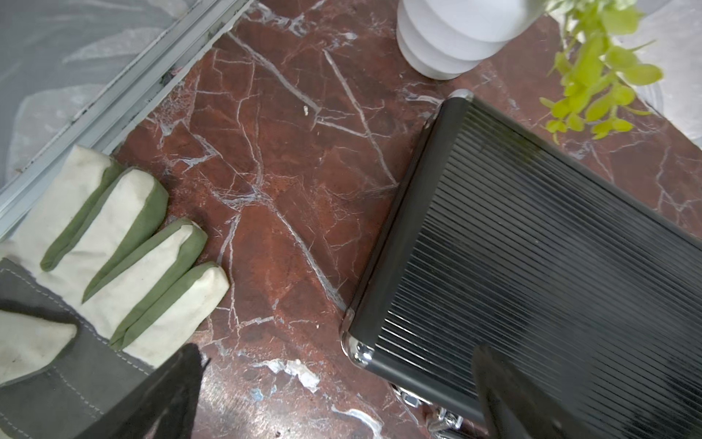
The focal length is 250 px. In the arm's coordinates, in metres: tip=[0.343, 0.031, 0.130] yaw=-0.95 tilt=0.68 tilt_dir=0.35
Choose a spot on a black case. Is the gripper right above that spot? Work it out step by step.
Black case: at (520, 259)
Spot straight below the gripper: (320, 307)
Error right in the image: about 0.137 m
Error up in the image: about 0.036 m
Image right, in the arm's axes = (cos(yaw), sin(yaw)) = (cos(-0.95), sin(-0.95)) = (0.582, -0.813)
Image up, in the arm's axes = (-sin(yaw), cos(yaw)) = (0.813, 0.582)
Move = error right * image right + error up * image up = 0.137 * (0.582, -0.813) + 0.036 * (0.813, 0.582) = (0.109, -0.090) m
Goal = tip + move = (0.343, 0.031) + (0.109, -0.090) = (0.452, -0.059) m
Distance to move = sqrt(0.109^2 + (-0.090)^2) = 0.141 m
Lined up (within 0.02 m)? 0.141 >= 0.02, so no
